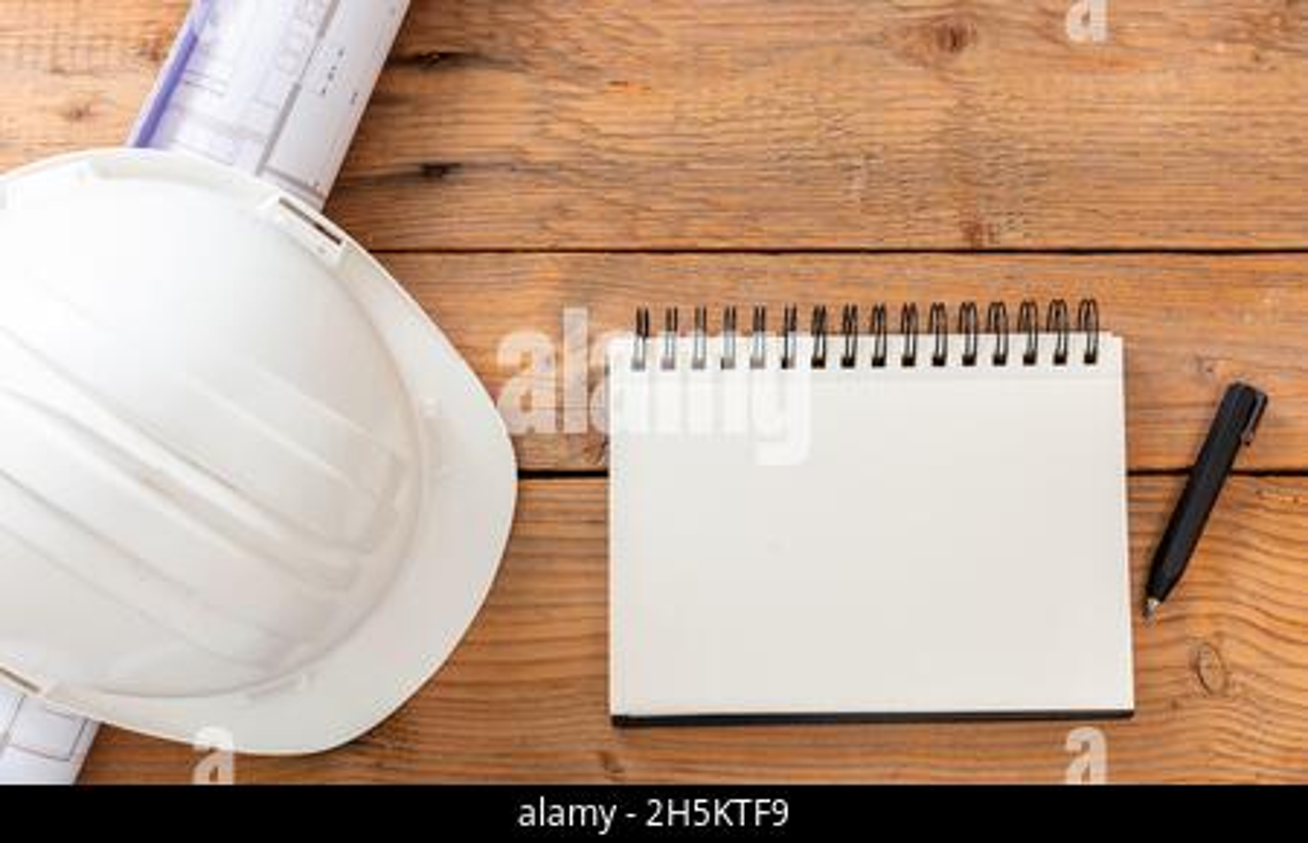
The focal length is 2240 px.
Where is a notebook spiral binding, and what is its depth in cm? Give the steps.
Position in the image: (882, 335)
Opposite edges: (638, 341), (1097, 329)
Size in the image = sqrt((1097 - 638)^2 + (341 - 329)^2) = 459 px
Physical size: about 19.4 cm
Distance from the camera = focal length * physical size / size in the image = 2240 * 19.4 / 459 = 94.7 cm
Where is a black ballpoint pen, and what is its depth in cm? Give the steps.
Position in the image: (1204, 489)
Opposite edges: (1146, 617), (1251, 388)
Size in the image = sqrt((1251 - 1146)^2 + (617 - 388)^2) = 252 px
Physical size: about 10.6 cm
Distance from the camera = focal length * physical size / size in the image = 2240 * 10.6 / 252 = 94.2 cm
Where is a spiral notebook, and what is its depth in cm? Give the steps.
Position in the image: (870, 518)
Opposite edges: (614, 518), (1126, 513)
Size in the image = sqrt((1126 - 614)^2 + (518 - 513)^2) = 512 px
Physical size: about 21.5 cm
Distance from the camera = focal length * physical size / size in the image = 2240 * 21.5 / 512 = 94.1 cm
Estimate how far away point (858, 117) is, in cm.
95.9
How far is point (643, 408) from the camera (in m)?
0.946
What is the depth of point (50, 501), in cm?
81.2
